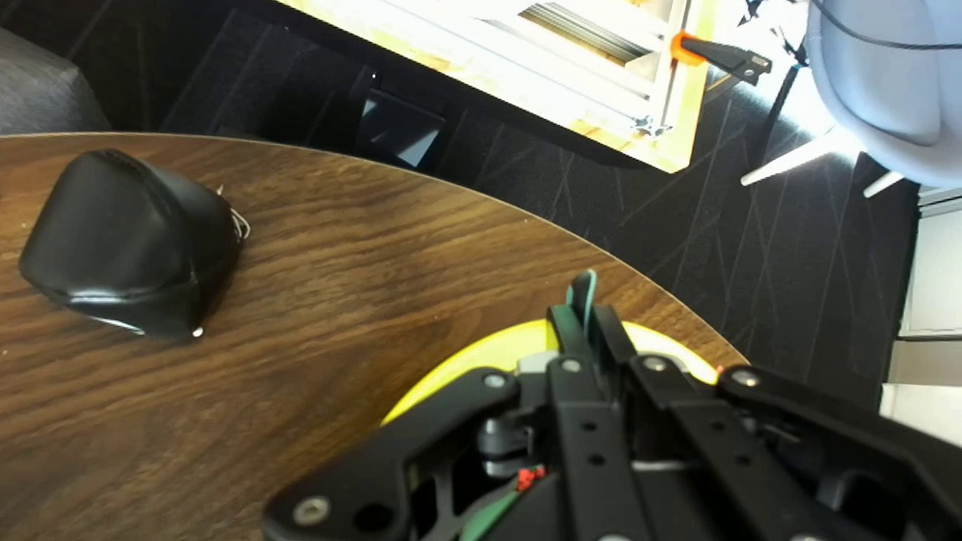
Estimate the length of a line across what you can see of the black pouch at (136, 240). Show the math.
Actual span ≈ 5.1 cm
Endpoints: (99, 320), (169, 170)
Span in the image = sqrt((169 - 99)^2 + (320 - 170)^2) = 166 px
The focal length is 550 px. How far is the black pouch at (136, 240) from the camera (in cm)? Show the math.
Depth = focal length * actual span / span in the image = 550 * 5.1 / 166 = 16.9 cm
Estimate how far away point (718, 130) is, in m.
1.590
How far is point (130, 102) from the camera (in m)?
1.127
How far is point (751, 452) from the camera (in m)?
0.091
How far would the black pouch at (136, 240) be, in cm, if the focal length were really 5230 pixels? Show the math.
Depth = focal length * actual span / span in the image = 5230 * 5.1 / 166 = 160.7 cm
